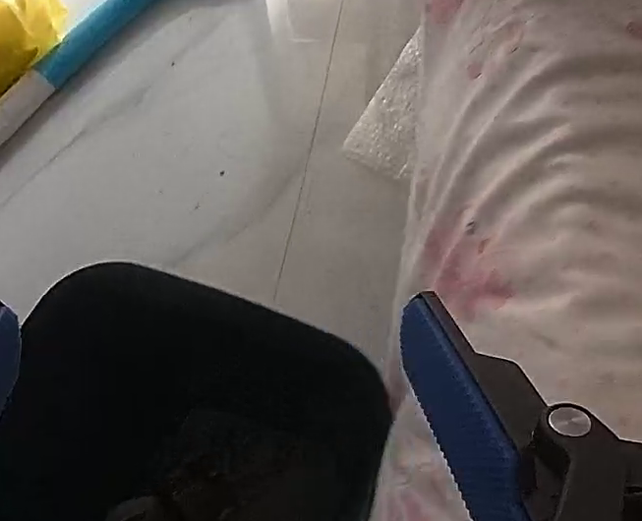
The estimated depth of the spot at pixel [290, 39] from the camera is 82.8 cm.
The distance from the camera to the spot at pixel [357, 18] is 84.0 cm.
From the lens, the spot at pixel [96, 438] is about 45.2 cm away.
The image puts the spot at pixel [44, 49] at a depth of 77.6 cm.
Between the spot at pixel [493, 72] and the spot at pixel [451, 493], the more distant from the lens is the spot at pixel [493, 72].
In this image, the depth of the spot at pixel [562, 185] is roughly 19.2 cm.
